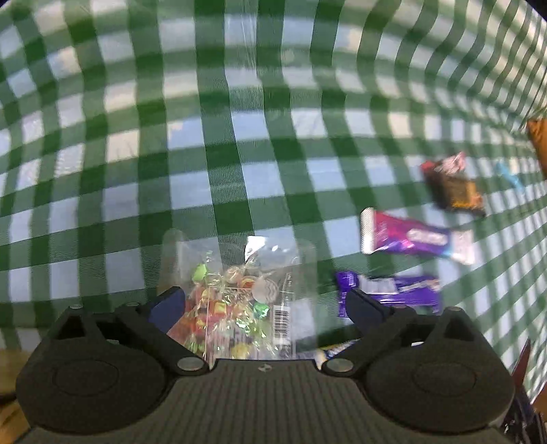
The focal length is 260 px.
camera to the purple bar seen at (390, 293) distance pls
~18.3 cm
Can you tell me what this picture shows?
A dark gripper reaches over a checkered cloth where a clear plastic bag with colorful contents lies near several small wrapped bars.
Depth reading at the purple-and-white bar seen at (413, 237)?
~20.7 cm
Which is nearer to the camera, would you say: point (412, 317) or the dark brown bar seen at (454, 191)?
Point (412, 317)
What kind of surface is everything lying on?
A green and white checkered cloth
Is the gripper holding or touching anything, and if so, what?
It seems to be at a clear plastic bag with colorful contents, though a firm grip isn't clear
How far is the purple bar seen at (390, 293) located from point (130, 150)?
~25.0 cm
